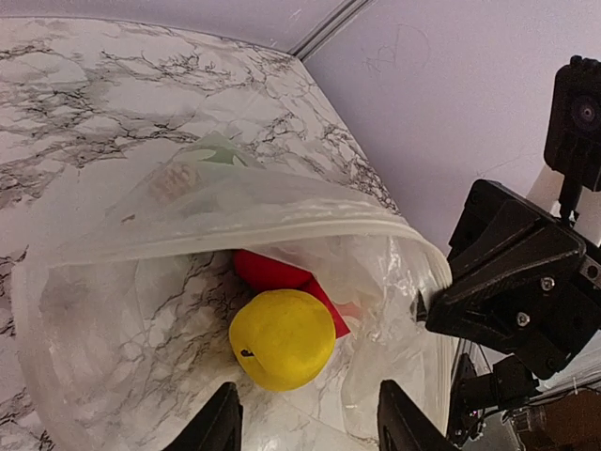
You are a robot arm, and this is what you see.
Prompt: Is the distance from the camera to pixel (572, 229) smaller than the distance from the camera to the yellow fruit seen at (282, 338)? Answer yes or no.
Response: yes

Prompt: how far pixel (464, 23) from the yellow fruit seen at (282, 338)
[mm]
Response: 649 millimeters

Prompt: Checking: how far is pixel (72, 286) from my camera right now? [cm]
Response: 17.0 centimeters

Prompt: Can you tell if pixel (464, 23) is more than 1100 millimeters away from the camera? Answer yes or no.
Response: no

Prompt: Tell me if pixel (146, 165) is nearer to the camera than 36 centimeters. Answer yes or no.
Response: yes

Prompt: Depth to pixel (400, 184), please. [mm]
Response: 645 millimeters

